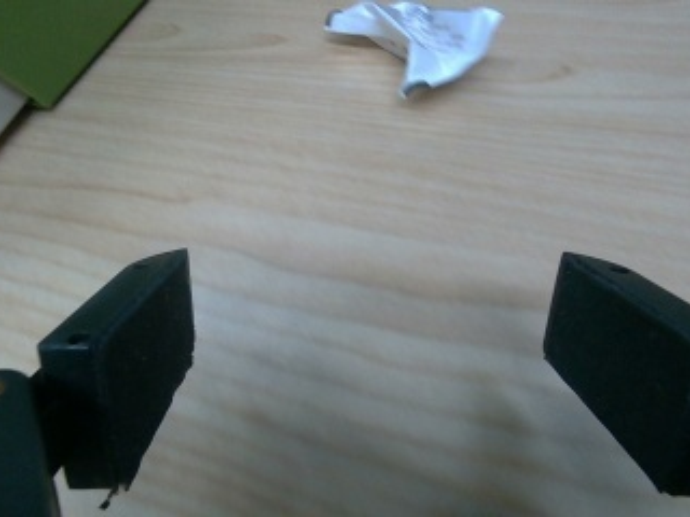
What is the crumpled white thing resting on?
It is resting on a light wood-grain surface.
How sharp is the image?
Somewhat soft and grainy
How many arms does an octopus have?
Eight
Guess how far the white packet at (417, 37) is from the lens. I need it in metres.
~0.183 meters
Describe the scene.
Two dark gripper fingers reach in from the left and right over a pale wood-grain surface. A crumpled white wrapper or piece of paper lies near the top, and part of a green object shows in the top left corner.
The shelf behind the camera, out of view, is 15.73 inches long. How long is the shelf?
The shelf is 15.73 inches long.
